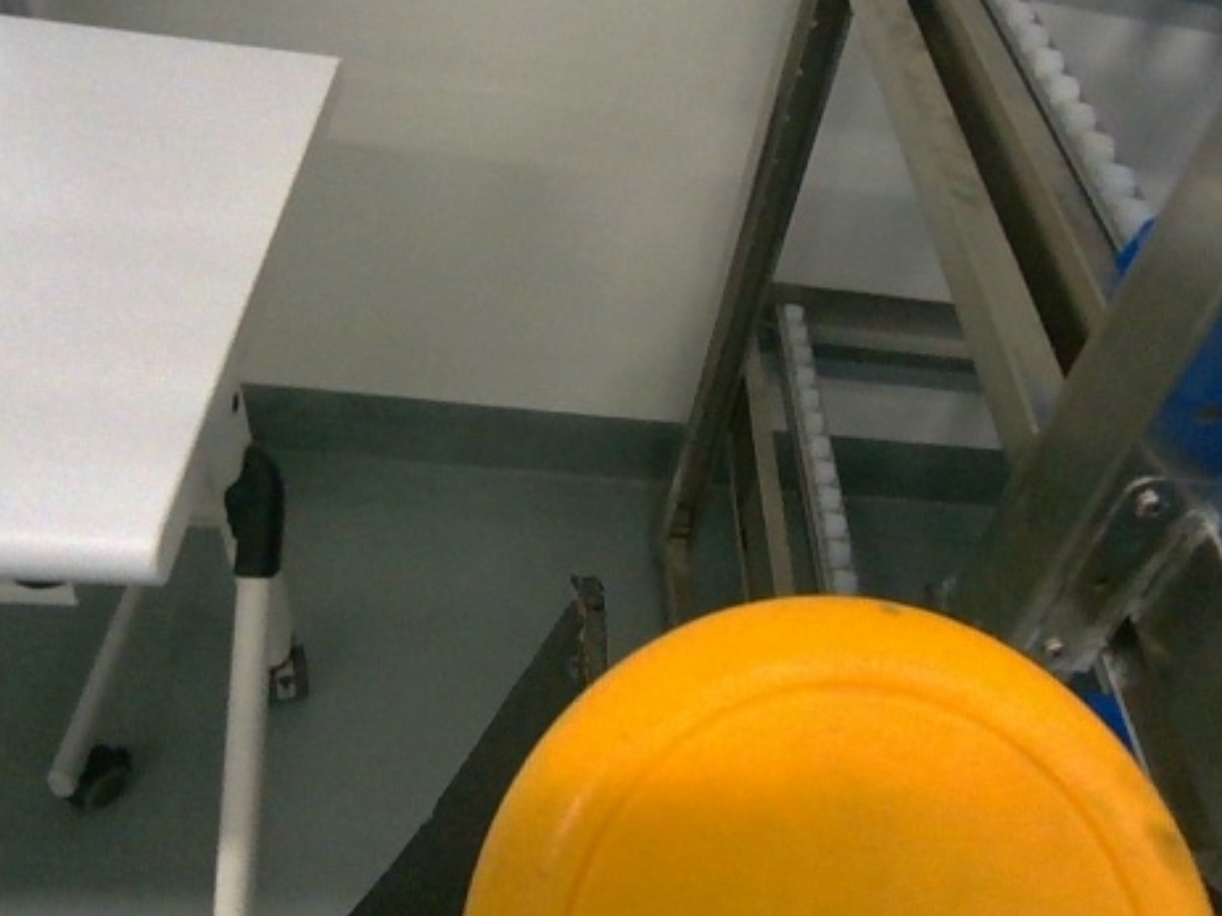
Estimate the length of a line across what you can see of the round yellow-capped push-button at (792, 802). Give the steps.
Physical size ≈ 4.1 cm
Edges: (502, 802), (1162, 802)
Size in the image = 1162 - 502 = 660 px
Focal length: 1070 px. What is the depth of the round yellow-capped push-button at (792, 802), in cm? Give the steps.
Depth = focal length × physical size / size in the image = 1070 × 4.1 / 660 = 6.6 cm
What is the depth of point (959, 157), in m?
0.687
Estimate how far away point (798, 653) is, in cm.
6.8
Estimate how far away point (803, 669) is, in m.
0.068
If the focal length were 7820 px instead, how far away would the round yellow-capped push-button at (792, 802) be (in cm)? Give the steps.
Depth = focal length × physical size / size in the image = 7820 × 4.1 / 660 = 48.6 cm
